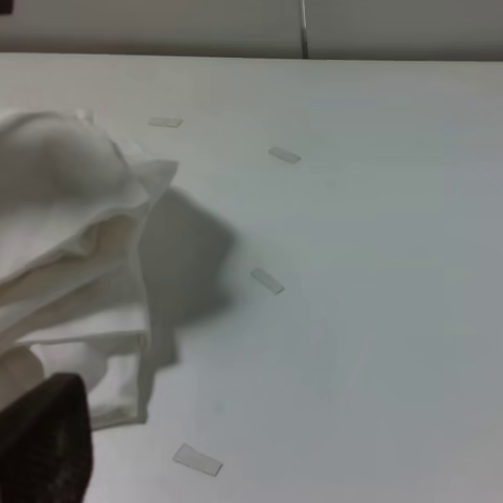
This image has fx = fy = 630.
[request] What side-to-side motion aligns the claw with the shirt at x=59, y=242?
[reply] 0.134 m to the left.
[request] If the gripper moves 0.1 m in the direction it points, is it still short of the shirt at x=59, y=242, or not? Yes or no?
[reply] Yes.
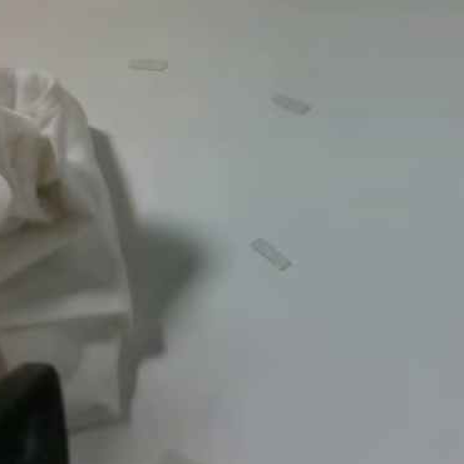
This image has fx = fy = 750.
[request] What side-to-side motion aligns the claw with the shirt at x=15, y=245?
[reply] 0.130 m to the left.
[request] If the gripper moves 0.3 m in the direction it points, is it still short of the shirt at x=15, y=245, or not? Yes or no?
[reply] No.
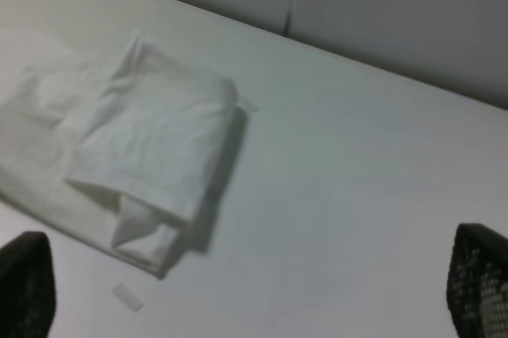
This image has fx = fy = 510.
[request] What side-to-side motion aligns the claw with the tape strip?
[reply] 0.088 m to the left.
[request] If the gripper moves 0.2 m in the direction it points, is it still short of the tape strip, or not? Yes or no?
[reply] Yes.
